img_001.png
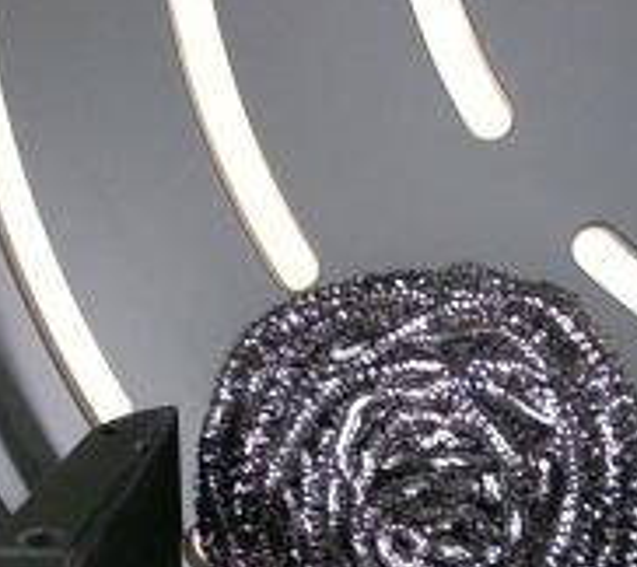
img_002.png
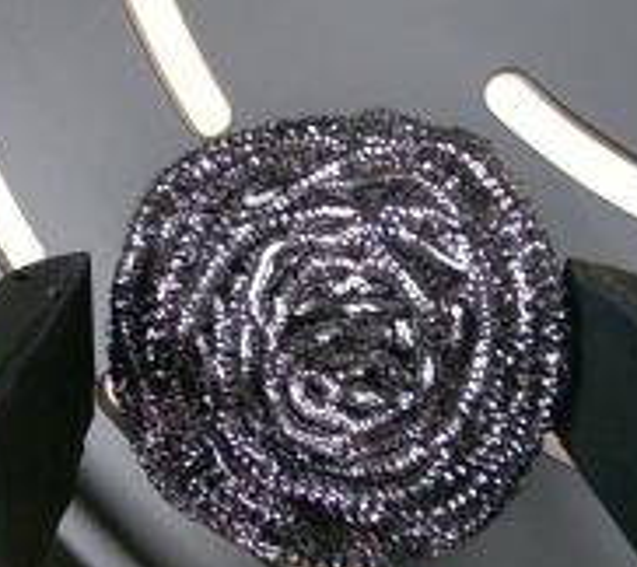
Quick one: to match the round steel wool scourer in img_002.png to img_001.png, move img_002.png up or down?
down
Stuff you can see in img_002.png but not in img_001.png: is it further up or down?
down
